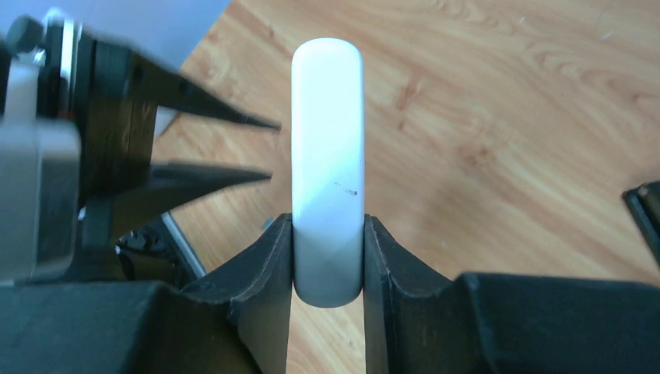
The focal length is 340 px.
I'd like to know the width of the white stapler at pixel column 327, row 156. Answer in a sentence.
In reality, the white stapler at pixel column 327, row 156 is 27 millimeters wide.
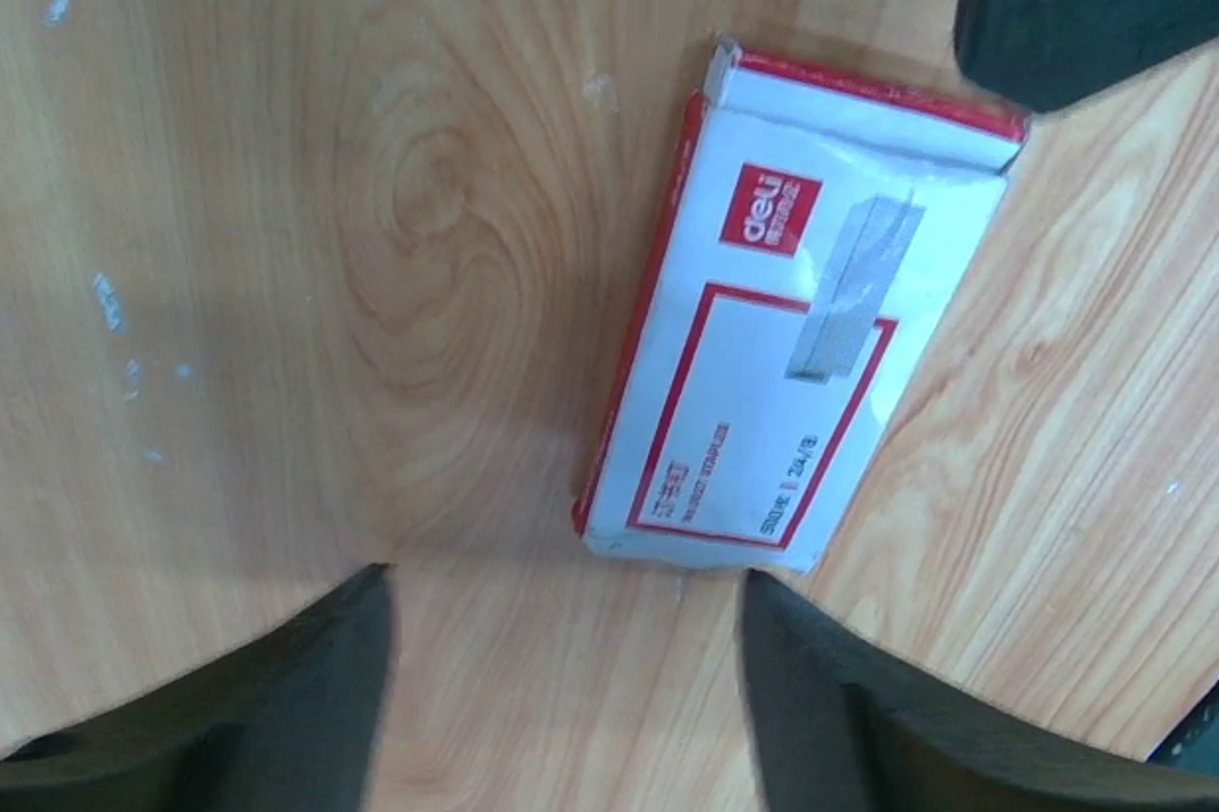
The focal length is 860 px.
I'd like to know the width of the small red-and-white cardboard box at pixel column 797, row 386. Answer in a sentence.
In reality, the small red-and-white cardboard box at pixel column 797, row 386 is 40 millimeters wide.
